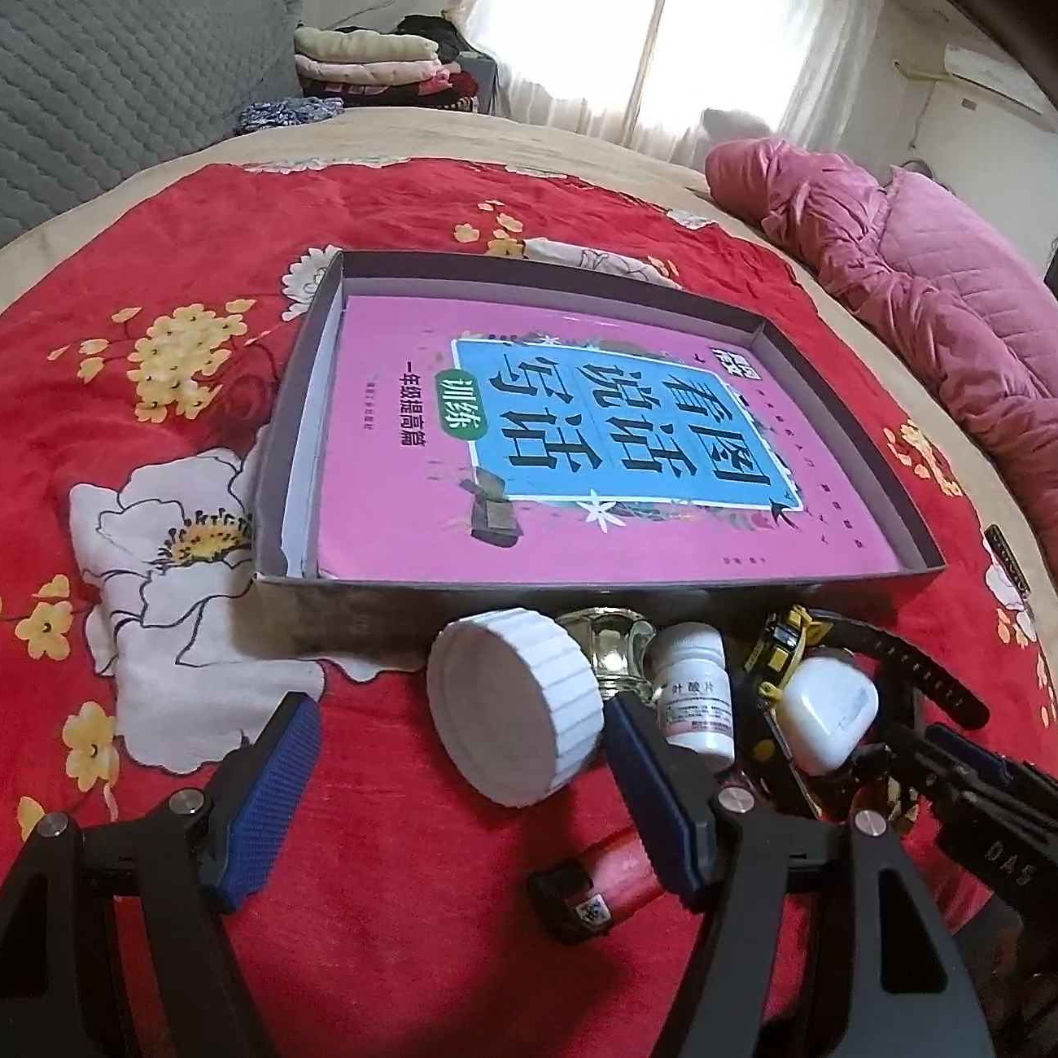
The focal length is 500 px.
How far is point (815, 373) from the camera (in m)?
0.25
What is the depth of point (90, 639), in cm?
12.6
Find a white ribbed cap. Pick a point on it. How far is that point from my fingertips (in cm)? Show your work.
Where the fingertips would meet: pixel (463, 699), depth ~ 13.1 cm
White ribbed cap: pixel (513, 688), depth ~ 11.1 cm
Forward = object depth - fingertip depth = 11.1 - 13.1 = -2.0 cm
Right of the fingertips ~ 1.1 cm
Down from the fingertips ~ -0.8 cm
Straight-line distance = sqrt(forward**2 + right**2 + down**2) = sqrt((-2.0)**2 + 1.1**2 + (-0.8)**2) = 2.4 cm
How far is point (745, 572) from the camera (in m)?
0.18
